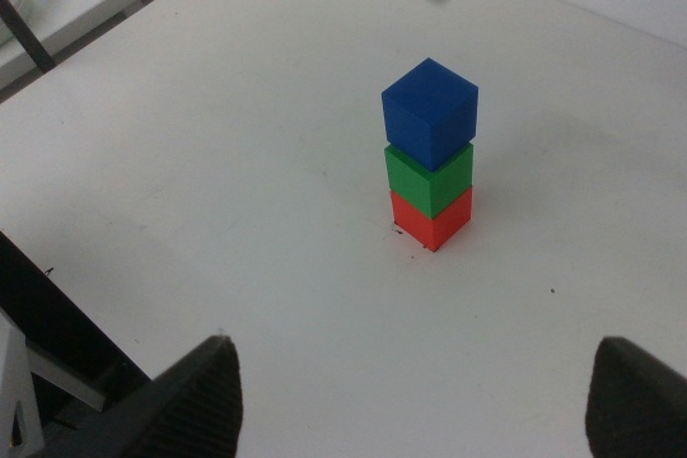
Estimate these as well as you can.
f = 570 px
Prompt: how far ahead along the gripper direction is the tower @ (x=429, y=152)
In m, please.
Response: 0.298m

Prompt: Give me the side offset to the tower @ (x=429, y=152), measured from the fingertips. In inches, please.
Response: right 1.0in

